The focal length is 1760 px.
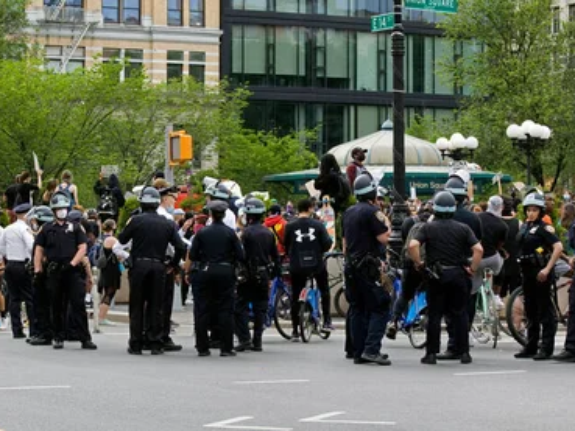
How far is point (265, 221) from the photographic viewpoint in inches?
945

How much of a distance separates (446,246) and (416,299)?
2697mm

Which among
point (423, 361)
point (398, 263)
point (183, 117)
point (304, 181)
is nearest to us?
point (423, 361)

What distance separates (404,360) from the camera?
1931 cm

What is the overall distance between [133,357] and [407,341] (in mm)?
4384

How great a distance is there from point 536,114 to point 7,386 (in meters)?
57.2

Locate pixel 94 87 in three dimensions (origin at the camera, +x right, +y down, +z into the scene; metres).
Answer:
(-6.20, -4.10, 56.35)

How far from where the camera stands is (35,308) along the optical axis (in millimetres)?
22214

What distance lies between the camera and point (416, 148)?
41479mm

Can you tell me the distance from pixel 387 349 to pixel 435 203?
10.2 ft

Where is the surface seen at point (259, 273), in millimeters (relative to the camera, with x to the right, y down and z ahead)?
(-329, 677, 20671)

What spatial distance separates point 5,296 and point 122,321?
1932 mm

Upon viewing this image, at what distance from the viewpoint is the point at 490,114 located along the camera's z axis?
72.4 metres

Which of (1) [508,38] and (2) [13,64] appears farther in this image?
(1) [508,38]

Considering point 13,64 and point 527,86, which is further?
point 527,86

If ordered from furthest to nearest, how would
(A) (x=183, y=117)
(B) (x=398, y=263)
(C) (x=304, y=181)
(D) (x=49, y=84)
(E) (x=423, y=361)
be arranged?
(A) (x=183, y=117) → (D) (x=49, y=84) → (C) (x=304, y=181) → (B) (x=398, y=263) → (E) (x=423, y=361)

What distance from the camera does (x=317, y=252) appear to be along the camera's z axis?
21691mm

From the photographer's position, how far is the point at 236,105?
72.3 meters

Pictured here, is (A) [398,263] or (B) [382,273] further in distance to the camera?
(A) [398,263]

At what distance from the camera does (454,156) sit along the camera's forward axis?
49.6m

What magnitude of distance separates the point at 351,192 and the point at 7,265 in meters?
5.33

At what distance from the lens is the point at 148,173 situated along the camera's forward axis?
202 feet

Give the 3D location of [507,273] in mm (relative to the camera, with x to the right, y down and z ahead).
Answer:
(2783, 731, 22402)
